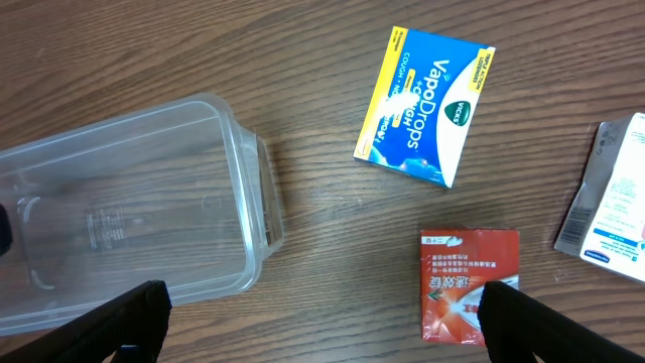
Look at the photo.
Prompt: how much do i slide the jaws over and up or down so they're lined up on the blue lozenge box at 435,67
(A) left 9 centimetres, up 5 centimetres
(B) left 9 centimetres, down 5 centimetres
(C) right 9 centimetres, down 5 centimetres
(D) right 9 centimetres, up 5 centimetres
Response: (D) right 9 centimetres, up 5 centimetres

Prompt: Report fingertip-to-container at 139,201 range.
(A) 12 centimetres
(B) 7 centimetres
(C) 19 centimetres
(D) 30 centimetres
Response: (D) 30 centimetres

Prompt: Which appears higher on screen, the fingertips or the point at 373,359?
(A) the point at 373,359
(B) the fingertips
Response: (B) the fingertips

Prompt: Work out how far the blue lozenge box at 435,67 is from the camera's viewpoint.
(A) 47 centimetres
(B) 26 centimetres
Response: (B) 26 centimetres

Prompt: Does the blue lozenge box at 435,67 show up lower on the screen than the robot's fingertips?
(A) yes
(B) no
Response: (B) no

